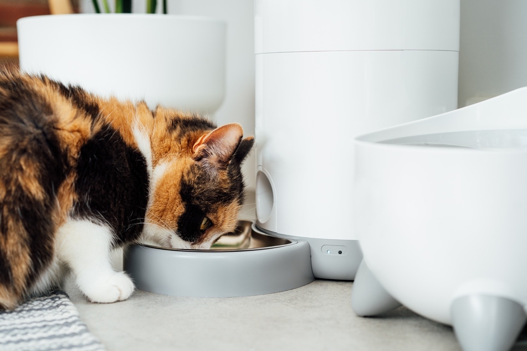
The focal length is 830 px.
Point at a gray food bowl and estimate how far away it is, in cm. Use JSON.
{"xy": [223, 267], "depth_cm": 73.3}
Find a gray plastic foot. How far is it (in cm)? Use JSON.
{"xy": [370, 294], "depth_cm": 66.6}
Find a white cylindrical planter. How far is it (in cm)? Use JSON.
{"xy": [131, 57], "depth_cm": 91.3}
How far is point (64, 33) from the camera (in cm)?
90.3
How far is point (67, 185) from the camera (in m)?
0.695
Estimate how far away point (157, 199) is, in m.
0.775
